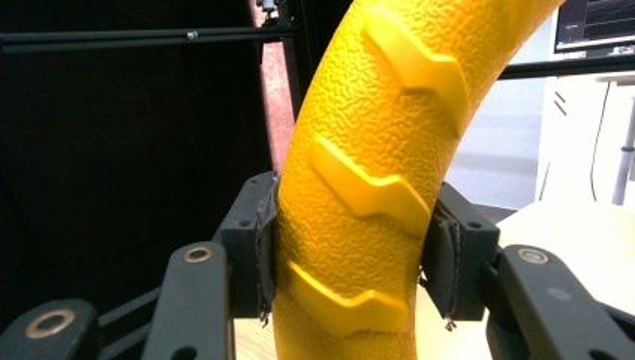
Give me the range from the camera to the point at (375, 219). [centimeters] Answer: 7.2 centimeters
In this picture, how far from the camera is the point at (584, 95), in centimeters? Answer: 158.1 centimeters
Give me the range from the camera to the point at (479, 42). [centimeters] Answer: 6.5 centimeters
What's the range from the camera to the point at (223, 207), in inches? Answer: 49.5 inches
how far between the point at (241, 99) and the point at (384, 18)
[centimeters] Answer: 127.6 centimeters
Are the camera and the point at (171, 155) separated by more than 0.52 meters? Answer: yes
